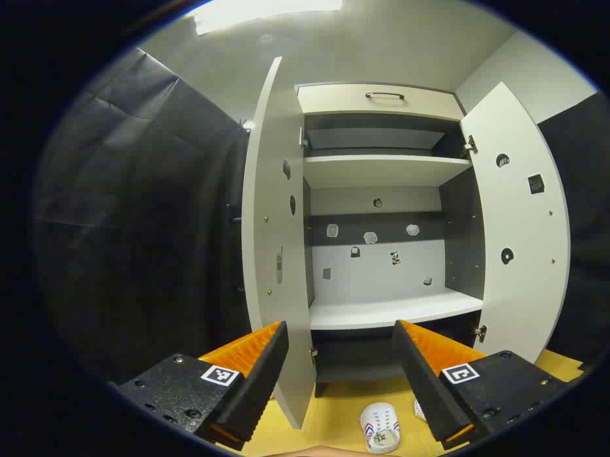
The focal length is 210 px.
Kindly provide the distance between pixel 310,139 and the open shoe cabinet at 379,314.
~65.5 centimetres.
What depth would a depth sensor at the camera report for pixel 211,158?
~80.2 centimetres.
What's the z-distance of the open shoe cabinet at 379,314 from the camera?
~46.3 centimetres.
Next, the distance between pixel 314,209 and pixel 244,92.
~133.2 centimetres.
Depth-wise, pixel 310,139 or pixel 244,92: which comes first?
Pixel 310,139.
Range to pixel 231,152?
~96.8 centimetres.
